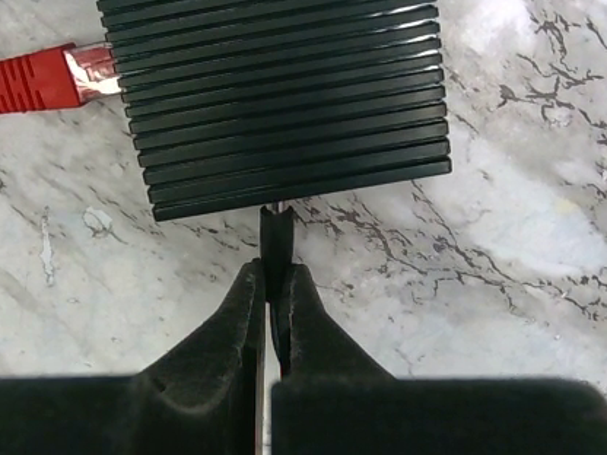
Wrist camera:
Query: Pick the farther one: the surface at (571, 423) or the surface at (406, 288). Tell me briefly.
Result: It would be the surface at (406, 288).
Query: what depth is the surface at (600, 146) at
Tell me briefly.
Result: Estimated at 0.149 m.
Query: Ranking the surface at (168, 85) and the surface at (426, 293) by distance from the camera, which comes out farther? Tell me briefly.
Result: The farther one is the surface at (426, 293).
Query: Along the viewing direction, how far away is the surface at (374, 286)? Tell me briefly.
Result: It's roughly 0.164 m from the lens.
